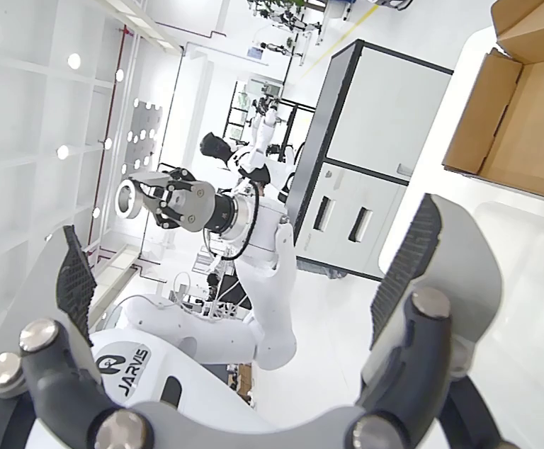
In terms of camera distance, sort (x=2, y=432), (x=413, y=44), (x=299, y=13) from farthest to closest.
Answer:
(x=299, y=13) → (x=413, y=44) → (x=2, y=432)

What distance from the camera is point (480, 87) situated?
0.59 m

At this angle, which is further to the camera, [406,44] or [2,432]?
[406,44]

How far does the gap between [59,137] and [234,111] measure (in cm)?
287.1

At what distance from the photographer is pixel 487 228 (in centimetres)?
57.9

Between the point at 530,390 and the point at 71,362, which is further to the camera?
the point at 530,390

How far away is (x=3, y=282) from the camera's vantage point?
13.552 feet

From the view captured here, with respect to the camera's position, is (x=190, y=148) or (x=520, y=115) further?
(x=190, y=148)

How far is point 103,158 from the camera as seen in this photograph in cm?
594.6

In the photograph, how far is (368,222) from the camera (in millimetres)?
1223

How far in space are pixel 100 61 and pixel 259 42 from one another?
2.61 metres

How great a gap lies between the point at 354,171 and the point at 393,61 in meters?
0.36

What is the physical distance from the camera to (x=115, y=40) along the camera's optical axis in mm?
5452

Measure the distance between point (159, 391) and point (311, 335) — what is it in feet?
11.66

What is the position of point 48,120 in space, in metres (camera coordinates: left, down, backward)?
(3.033, -1.376, -4.299)

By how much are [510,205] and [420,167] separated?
13.17 inches

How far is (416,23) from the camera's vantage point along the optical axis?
2.90 metres

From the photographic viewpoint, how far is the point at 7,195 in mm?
3893

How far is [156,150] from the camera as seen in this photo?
634.4cm

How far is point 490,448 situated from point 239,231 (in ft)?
1.50

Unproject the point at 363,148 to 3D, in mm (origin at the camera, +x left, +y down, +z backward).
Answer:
(-284, -241, -1114)

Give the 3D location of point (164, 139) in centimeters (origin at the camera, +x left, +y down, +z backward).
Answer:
(211.9, -156.6, -631.3)

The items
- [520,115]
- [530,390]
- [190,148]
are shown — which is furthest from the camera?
[190,148]
